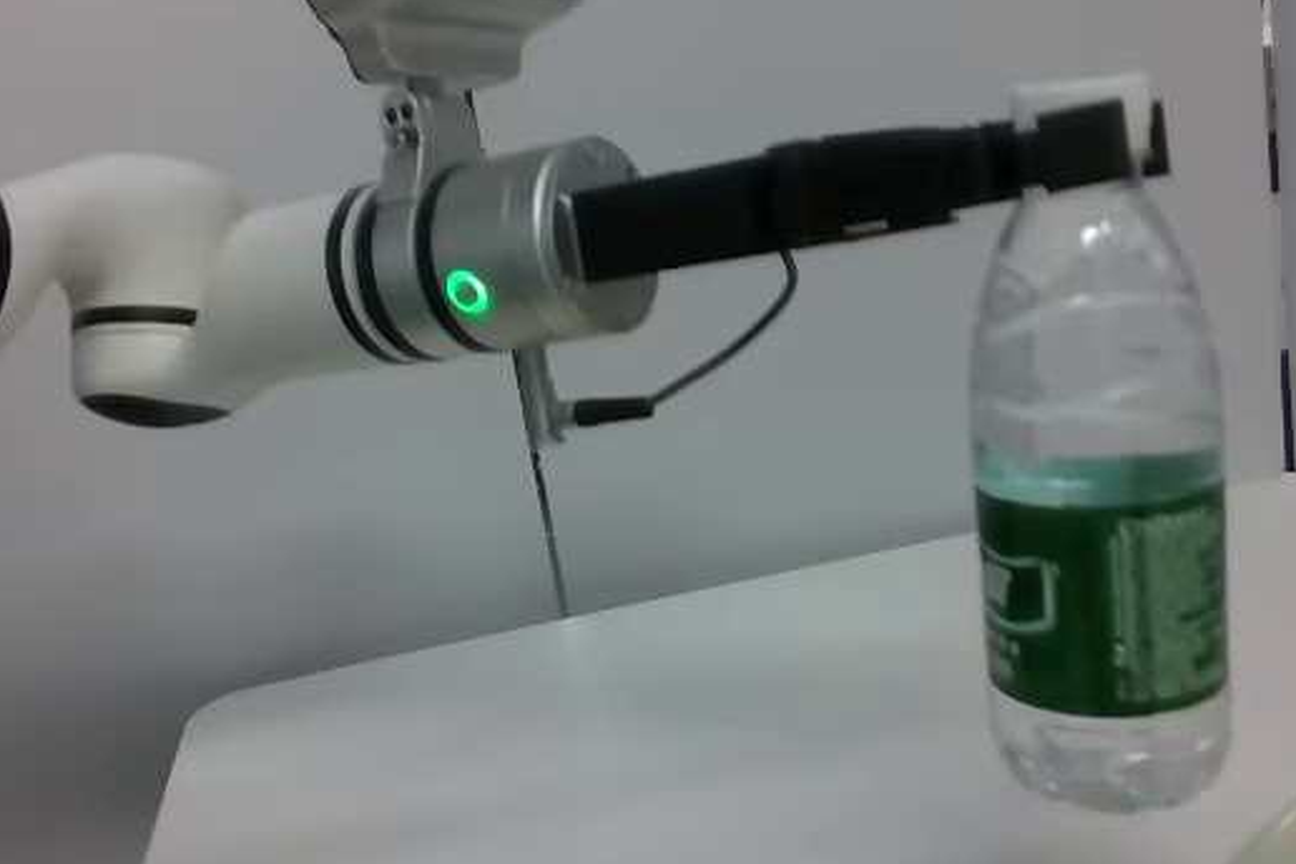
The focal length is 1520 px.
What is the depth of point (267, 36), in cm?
71.5
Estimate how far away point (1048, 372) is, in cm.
36.8
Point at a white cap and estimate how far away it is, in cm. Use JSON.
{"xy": [1058, 96], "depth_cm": 36.2}
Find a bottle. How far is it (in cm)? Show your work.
Position in the image: (1093, 380)
Endpoints: (1073, 85), (1122, 809)
Apparent size = √((1122 − 1073)² + (809 − 85)²) = 726 px
True size ≈ 18.1 cm
Depth = focal length × true size ÷ apparent size = 1520 × 18.1 ÷ 726 = 37.9 cm
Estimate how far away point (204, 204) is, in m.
0.49
